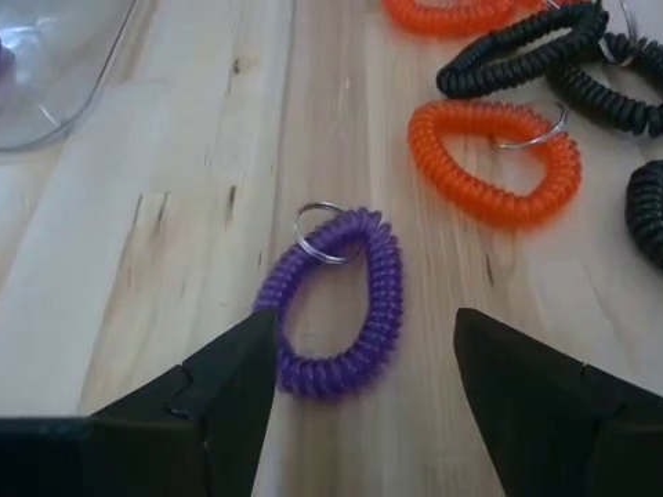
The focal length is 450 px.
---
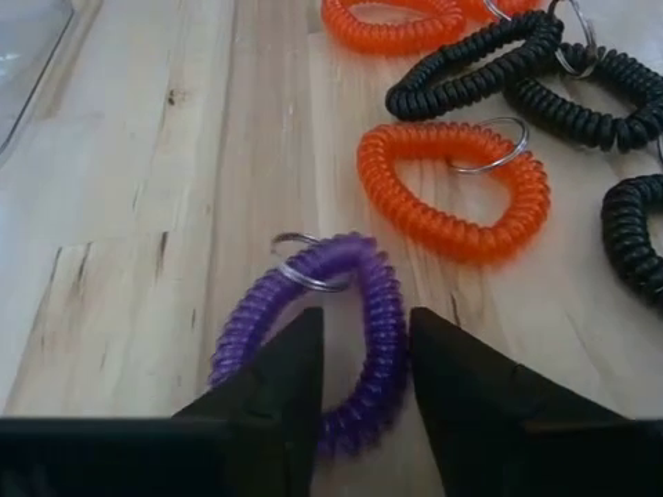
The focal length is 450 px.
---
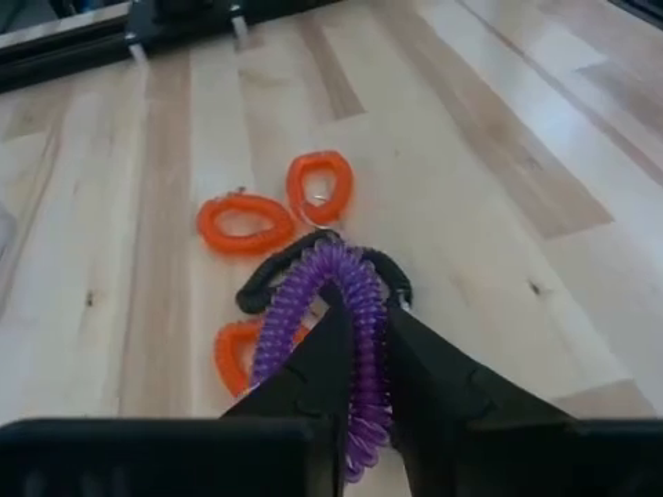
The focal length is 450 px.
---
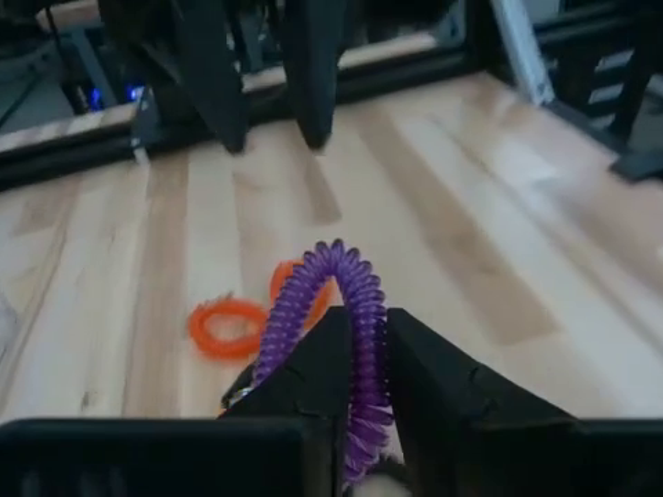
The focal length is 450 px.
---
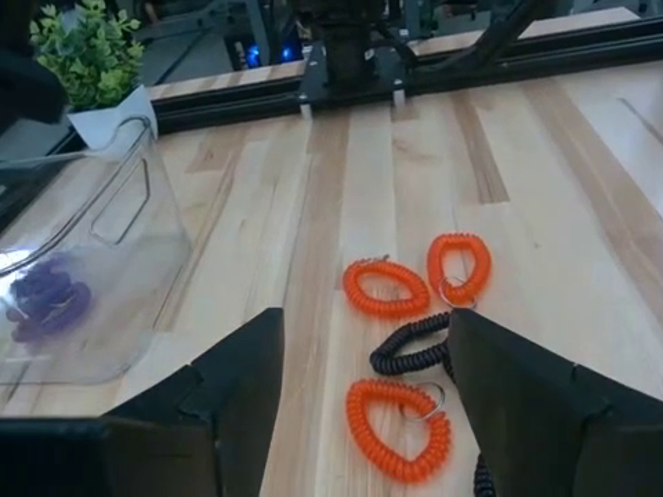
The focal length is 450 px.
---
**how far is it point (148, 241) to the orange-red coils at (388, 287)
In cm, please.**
17.3 cm

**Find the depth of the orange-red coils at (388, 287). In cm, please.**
30.7 cm

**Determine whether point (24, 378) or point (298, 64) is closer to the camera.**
point (24, 378)

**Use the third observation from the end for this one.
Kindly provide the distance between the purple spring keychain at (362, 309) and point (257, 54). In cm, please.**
39.1 cm

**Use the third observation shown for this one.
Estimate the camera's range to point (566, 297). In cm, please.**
20.8 cm

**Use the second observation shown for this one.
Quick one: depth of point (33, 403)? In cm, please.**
12.2 cm

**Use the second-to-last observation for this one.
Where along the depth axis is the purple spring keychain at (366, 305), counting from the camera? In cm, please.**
10.9 cm

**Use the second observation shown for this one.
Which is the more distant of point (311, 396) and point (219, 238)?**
point (219, 238)

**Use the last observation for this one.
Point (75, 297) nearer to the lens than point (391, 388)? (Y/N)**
N

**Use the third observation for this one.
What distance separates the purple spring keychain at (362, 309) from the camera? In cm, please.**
10.8 cm

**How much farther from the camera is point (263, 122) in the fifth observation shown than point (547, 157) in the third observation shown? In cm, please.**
28.3 cm

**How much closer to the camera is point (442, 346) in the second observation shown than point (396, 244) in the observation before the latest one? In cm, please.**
25.7 cm

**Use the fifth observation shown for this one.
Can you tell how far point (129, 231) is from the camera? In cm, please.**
29.1 cm

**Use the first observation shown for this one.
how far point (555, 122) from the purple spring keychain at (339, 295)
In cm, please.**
10.0 cm

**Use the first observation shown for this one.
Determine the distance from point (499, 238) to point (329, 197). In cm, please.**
5.9 cm

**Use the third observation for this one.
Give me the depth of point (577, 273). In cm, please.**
21.5 cm

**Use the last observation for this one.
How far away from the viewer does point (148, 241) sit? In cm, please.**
31.7 cm

